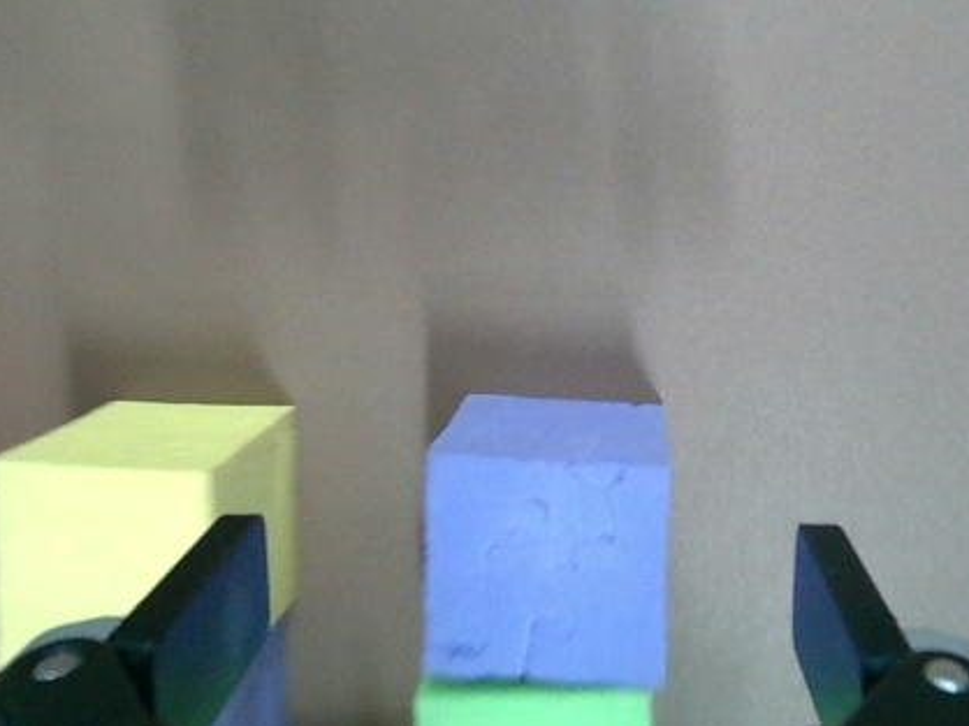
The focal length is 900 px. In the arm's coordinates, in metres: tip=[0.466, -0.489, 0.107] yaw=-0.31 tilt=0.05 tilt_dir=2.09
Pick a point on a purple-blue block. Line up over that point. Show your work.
Purple-blue block: at (548, 488)
Where the gripper would land: (555, 477)
Offset right in the image ≈ -0.002 m
Offset up in the image ≈ -0.003 m
Image right, in the arm's axes = (cos(yaw), sin(yaw)) = (cos(-0.31), sin(-0.31)) = (0.952, -0.305)
Image up, in the arm's axes = (-sin(yaw), cos(yaw)) = (0.305, 0.952)
Move = offset right × image right + offset up × image up = -0.002 × (0.952, -0.305) + (-0.003) × (0.305, 0.952) = (-0.003, -0.002) m
Goal = tip + move = (0.466, -0.489) + (-0.003, -0.002) = (0.463, -0.491) m
Length of the move = √((-0.003)² + (-0.002)²) = 0.004 m
Already lined up (within 0.02 m)? 0.004 < 0.02, so yes
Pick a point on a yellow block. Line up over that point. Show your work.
Yellow block: at (96, 504)
Where the gripper would land: (555, 477)
Offset right in the image ≈ -0.118 m
Offset up in the image ≈ -0.008 m
Image right, in the arm's axes = (cos(yaw), sin(yaw)) = (cos(-0.31), sin(-0.31)) = (0.952, -0.305)
Image up, in the arm's axes = (-sin(yaw), cos(yaw)) = (0.305, 0.952)
Move = offset right × image right + offset up × image up = -0.118 × (0.952, -0.305) + (-0.008) × (0.305, 0.952) = (-0.115, 0.028) m
Goal = tip + move = (0.466, -0.489) + (-0.115, 0.028) = (0.351, -0.461) m
Length of the move = √((-0.115)² + 0.028²) = 0.118 m
Already lined up (within 0.02 m)? 0.118 ≥ 0.02, so no
